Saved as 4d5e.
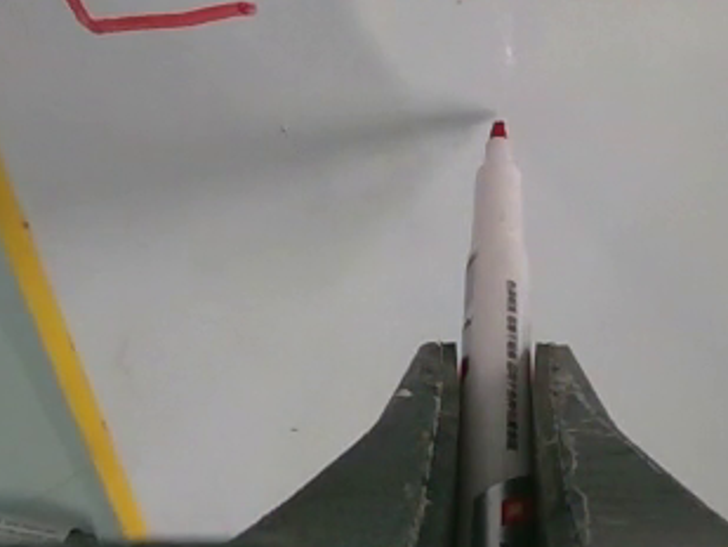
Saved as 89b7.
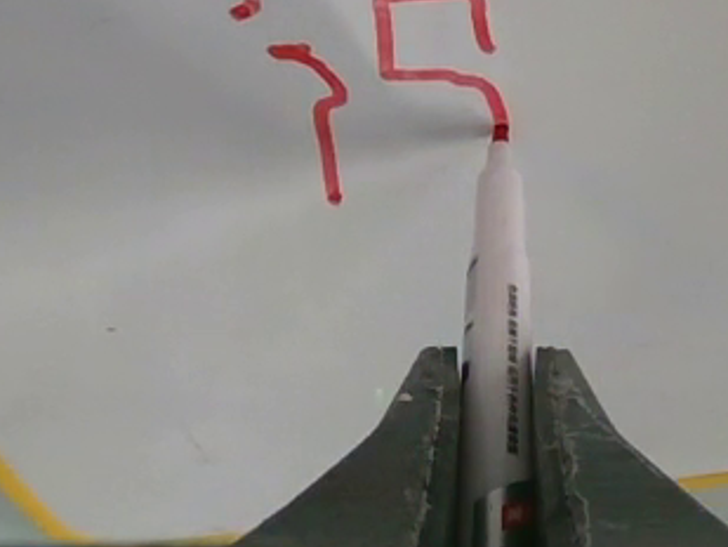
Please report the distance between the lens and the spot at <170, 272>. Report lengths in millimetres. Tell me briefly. From the lens, the spot at <170, 272> is about 219 mm away.
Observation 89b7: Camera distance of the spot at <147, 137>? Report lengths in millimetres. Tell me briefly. The spot at <147, 137> appears at a camera distance of 189 mm.
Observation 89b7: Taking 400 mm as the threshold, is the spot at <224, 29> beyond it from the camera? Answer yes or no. No.
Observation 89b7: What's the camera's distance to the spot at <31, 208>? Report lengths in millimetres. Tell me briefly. The z-distance from the camera to the spot at <31, 208> is 204 mm.
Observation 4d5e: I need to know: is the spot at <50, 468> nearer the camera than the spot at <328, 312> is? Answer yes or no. No.
